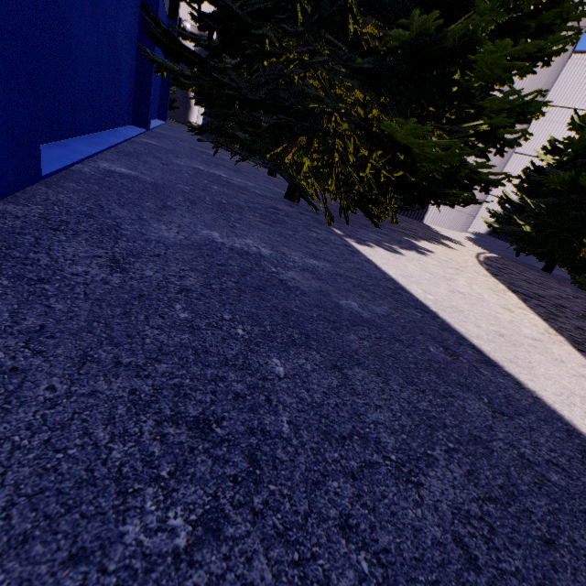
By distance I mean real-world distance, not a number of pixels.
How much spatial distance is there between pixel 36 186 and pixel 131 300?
2.11 m

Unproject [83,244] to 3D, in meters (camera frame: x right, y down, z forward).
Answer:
(-1.50, -0.34, 2.10)

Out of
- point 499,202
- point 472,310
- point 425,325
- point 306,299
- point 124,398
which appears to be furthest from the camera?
point 499,202

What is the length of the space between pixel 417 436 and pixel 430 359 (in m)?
0.90

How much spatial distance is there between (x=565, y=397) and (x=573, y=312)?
4784 millimetres

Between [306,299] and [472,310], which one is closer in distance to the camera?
[306,299]

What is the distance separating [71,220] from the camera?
2.38 m

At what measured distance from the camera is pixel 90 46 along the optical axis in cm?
521

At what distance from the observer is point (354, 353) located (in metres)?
1.97

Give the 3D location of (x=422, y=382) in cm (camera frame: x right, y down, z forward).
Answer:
(85, 59, 193)

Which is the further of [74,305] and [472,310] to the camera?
[472,310]

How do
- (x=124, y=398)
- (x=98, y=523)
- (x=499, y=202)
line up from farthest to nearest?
1. (x=499, y=202)
2. (x=124, y=398)
3. (x=98, y=523)

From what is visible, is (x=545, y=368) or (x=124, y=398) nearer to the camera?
(x=124, y=398)

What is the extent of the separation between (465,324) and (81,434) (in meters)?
3.40

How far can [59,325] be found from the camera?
1379 mm

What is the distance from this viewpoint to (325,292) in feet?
8.97

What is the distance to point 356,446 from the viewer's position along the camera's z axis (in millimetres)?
1312

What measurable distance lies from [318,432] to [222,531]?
55cm

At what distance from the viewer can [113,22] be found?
6.42 metres

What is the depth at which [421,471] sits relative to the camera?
131cm

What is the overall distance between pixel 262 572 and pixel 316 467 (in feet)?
1.28

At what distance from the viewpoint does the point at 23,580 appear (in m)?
0.68

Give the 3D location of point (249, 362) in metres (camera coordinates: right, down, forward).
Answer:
(-0.23, 0.37, 1.57)
